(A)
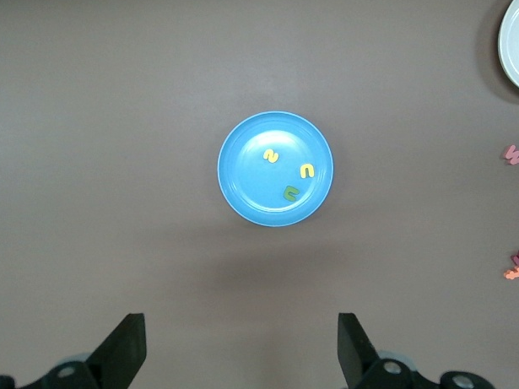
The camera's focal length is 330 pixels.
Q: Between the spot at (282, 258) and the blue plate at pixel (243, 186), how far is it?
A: 0.153 m
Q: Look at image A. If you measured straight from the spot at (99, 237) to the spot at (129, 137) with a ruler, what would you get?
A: 0.194 m
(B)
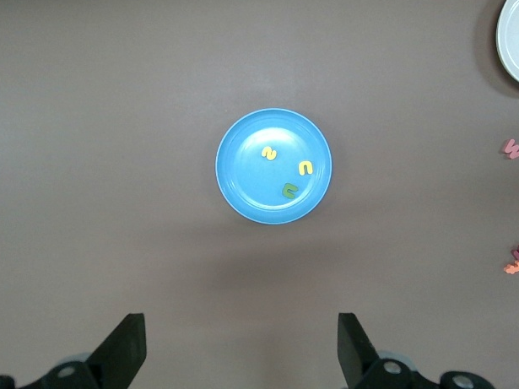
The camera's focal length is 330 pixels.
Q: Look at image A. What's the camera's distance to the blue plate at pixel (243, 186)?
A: 0.578 m
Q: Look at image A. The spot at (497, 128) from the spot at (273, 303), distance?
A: 0.510 m
